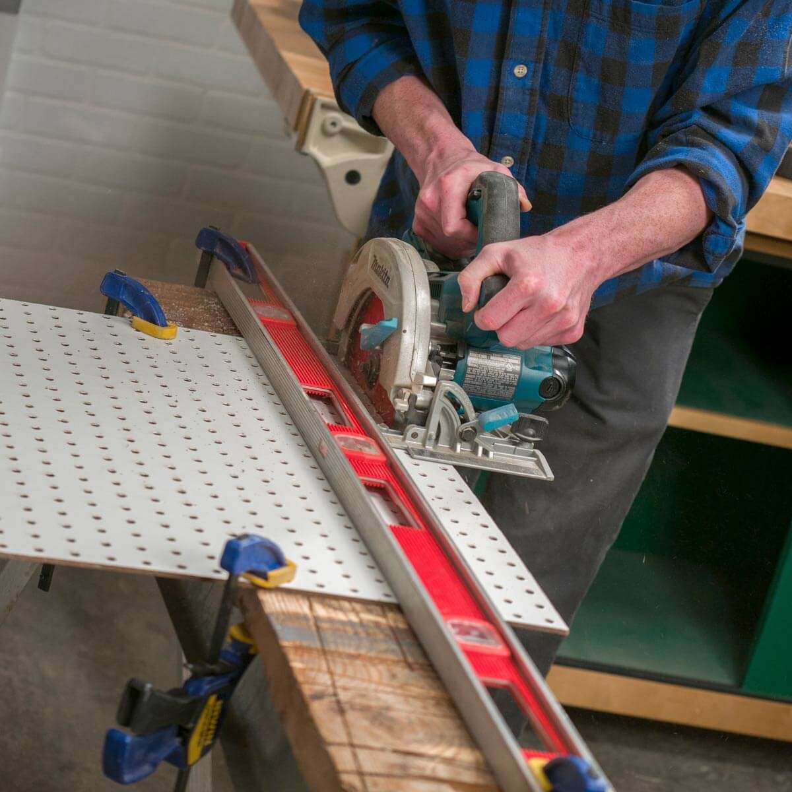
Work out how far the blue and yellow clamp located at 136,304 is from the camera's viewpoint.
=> It's about 1.54 m away.
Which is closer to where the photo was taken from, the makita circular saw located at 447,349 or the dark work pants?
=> Going with the makita circular saw.
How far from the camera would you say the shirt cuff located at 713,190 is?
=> Approximately 1.52 m.
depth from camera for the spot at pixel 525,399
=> The camera is 1.46 m from the spot at pixel 525,399.
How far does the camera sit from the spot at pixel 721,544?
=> Roughly 2.28 m.
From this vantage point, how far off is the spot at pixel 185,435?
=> The spot at pixel 185,435 sits about 1.35 m away.
